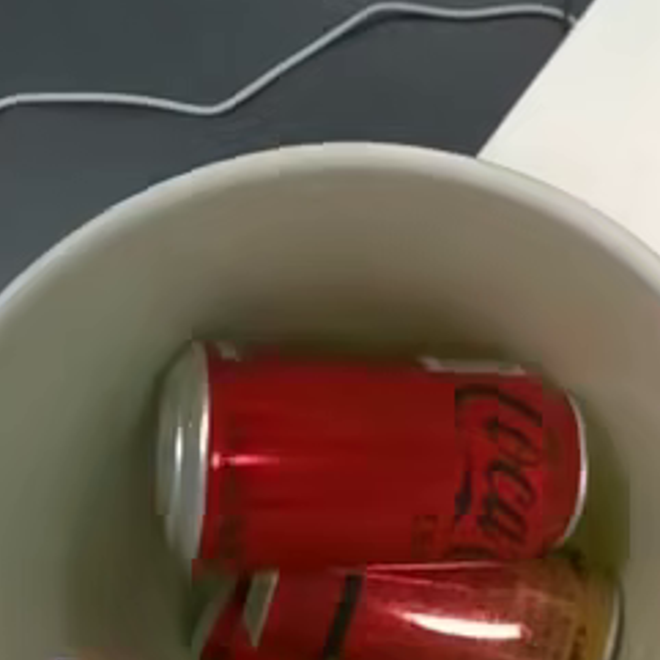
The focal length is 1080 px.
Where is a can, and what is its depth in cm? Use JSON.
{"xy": [264, 458], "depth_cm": 28.8}
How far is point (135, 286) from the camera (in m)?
0.27
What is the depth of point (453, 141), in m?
1.30
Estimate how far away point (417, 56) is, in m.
1.31
